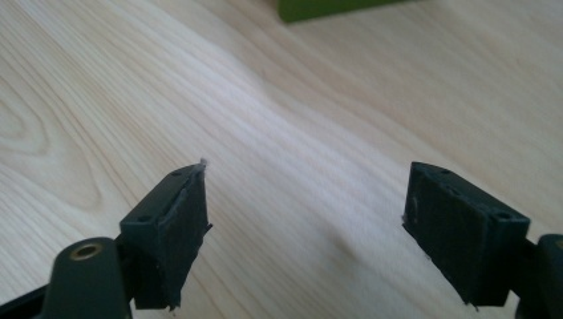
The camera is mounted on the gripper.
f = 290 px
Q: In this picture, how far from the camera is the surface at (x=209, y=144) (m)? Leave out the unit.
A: 0.144
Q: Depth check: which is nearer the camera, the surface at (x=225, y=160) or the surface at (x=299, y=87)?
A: surface at (x=225, y=160)
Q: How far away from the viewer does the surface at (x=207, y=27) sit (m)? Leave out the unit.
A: 0.177
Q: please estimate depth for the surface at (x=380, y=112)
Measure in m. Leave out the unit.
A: 0.167
